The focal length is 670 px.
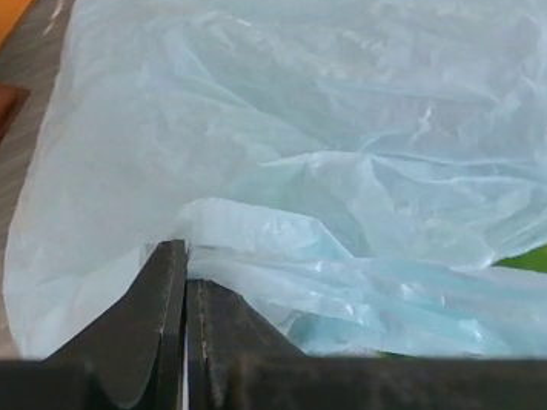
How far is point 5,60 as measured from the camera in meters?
0.34

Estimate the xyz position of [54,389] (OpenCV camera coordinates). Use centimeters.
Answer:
(-1.2, 1.0, 3.4)

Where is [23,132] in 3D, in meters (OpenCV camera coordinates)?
(-0.134, -0.039, 0.341)

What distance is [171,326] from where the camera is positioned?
0.310ft

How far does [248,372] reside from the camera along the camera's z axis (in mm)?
36

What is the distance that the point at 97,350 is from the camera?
0.08 m

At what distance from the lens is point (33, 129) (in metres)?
0.34

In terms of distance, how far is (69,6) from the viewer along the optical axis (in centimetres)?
34.5

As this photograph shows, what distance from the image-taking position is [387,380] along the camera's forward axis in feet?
0.12

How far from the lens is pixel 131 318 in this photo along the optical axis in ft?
0.31

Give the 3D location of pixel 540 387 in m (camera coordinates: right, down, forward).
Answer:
(0.013, 0.009, 0.036)

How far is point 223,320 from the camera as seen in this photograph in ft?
0.32
